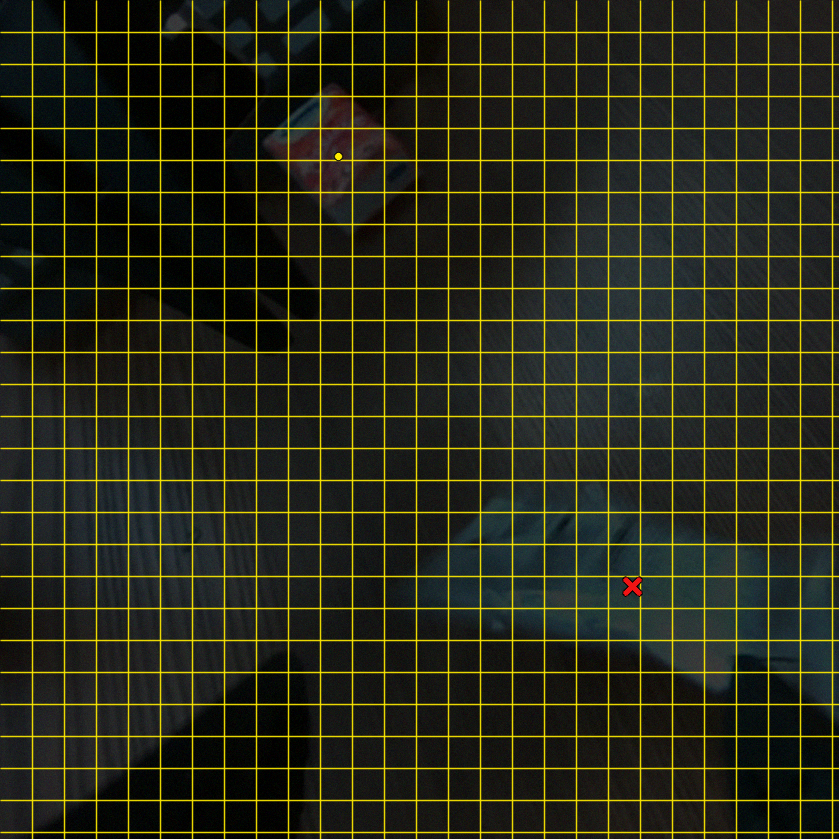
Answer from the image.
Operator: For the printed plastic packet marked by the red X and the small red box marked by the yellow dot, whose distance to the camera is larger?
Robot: The small red box
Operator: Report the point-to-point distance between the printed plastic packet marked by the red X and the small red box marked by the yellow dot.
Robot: Approximately 10.1 in
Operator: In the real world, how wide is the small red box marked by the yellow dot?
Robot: Approximately 2.0 in
